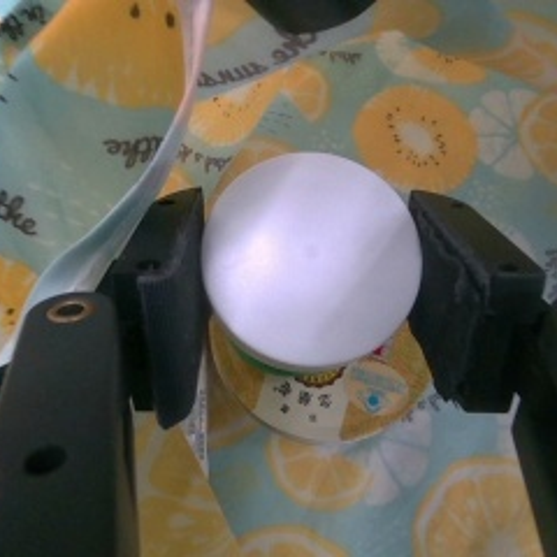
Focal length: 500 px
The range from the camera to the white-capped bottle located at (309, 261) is 8.4 cm.
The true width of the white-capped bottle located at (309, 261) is 3.7 cm.
